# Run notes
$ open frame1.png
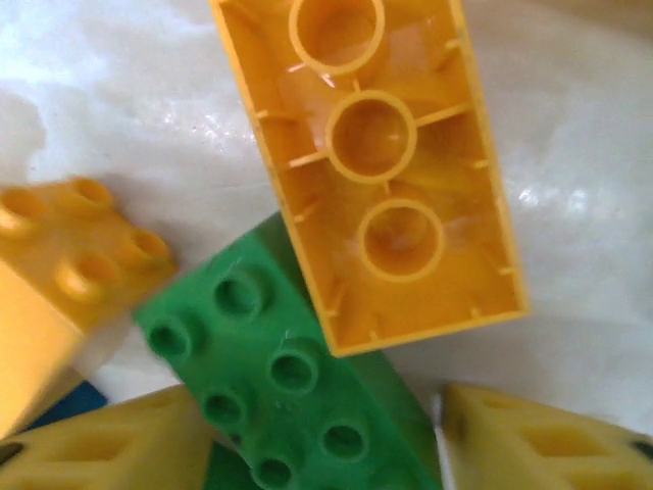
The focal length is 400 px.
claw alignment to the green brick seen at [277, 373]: Left by 0.9 centimetres, then up by 2.3 centimetres.
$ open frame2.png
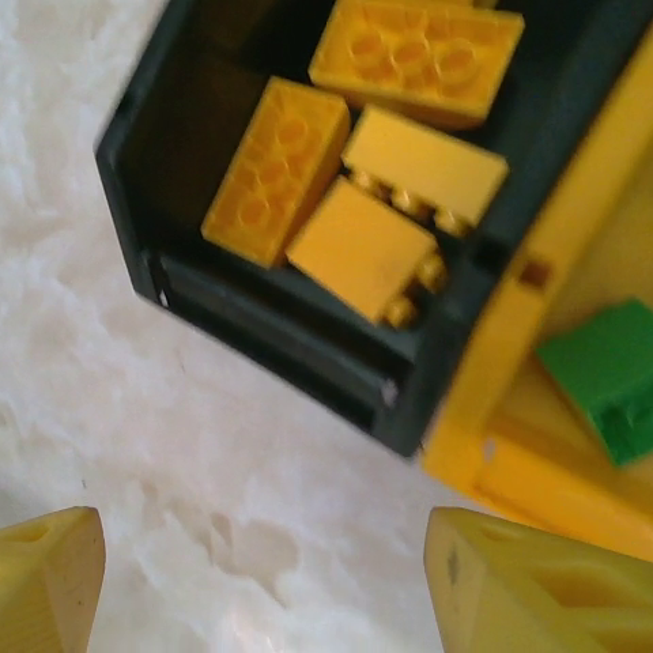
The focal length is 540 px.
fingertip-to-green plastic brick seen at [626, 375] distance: 10.9 centimetres.
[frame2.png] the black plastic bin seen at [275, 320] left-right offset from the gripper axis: Right by 0.4 centimetres.
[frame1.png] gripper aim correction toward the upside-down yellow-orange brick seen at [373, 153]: Right by 0.8 centimetres, then up by 5.6 centimetres.
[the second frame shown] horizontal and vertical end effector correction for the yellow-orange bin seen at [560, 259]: Right by 6.0 centimetres, then up by 3.9 centimetres.
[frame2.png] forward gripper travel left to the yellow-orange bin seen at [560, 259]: 3.4 centimetres.
